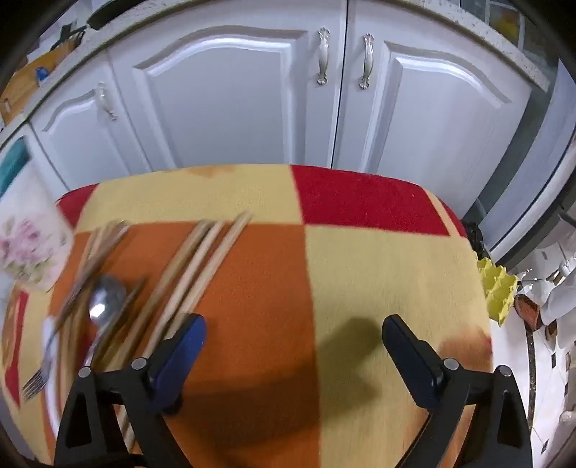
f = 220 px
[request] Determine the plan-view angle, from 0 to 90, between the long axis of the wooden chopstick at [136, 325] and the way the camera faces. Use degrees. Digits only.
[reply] 31
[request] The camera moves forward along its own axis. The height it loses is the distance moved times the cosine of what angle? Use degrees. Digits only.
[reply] 31
